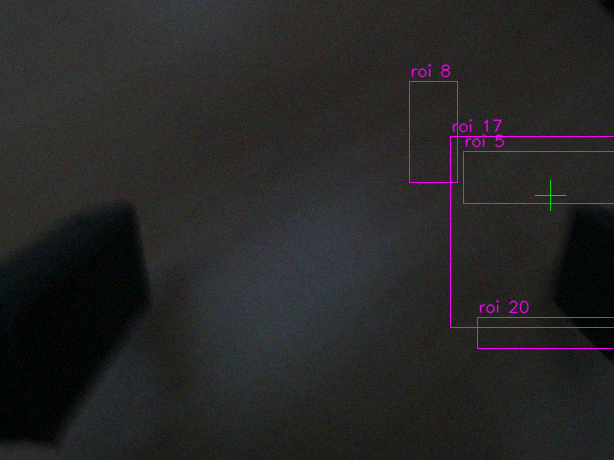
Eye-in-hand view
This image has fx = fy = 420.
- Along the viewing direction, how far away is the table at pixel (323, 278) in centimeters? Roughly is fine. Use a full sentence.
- The picture puts the table at pixel (323, 278) at a depth of 11 cm.
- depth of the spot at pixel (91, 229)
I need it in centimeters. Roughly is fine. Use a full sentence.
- From the viewpoint of this photo, the spot at pixel (91, 229) is 7 cm away.
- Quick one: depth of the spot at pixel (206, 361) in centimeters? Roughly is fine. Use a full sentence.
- From the lens, the spot at pixel (206, 361) is about 10 cm away.
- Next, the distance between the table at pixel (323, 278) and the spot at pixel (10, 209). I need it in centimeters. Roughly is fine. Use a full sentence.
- The distance of the table at pixel (323, 278) from the spot at pixel (10, 209) is about 9 cm.
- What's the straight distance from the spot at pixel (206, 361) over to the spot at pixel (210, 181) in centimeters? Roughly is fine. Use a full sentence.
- From the spot at pixel (206, 361) to the spot at pixel (210, 181) it is 5 cm.
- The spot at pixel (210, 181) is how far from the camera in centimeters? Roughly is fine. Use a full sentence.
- Measured from the camera, the spot at pixel (210, 181) is 12 cm away.
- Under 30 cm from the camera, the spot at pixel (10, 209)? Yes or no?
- Yes.
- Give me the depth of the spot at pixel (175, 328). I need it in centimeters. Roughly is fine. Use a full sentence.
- Seen from the camera, the spot at pixel (175, 328) lies at a depth of 10 cm.
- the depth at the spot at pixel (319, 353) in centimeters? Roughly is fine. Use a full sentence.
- Seen from the camera, the spot at pixel (319, 353) lies at a depth of 10 cm.
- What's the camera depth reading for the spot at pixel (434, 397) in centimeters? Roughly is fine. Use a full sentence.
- The estimated depth of the spot at pixel (434, 397) from the camera is 9 cm.
